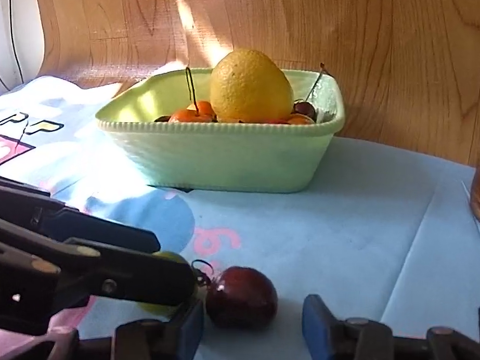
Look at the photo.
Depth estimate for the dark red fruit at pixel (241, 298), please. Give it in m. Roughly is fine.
0.15 m
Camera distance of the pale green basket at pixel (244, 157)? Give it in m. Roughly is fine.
0.24 m
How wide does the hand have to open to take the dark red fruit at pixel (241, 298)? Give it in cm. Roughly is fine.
3 cm
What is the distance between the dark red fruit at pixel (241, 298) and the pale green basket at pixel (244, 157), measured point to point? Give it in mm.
110 mm
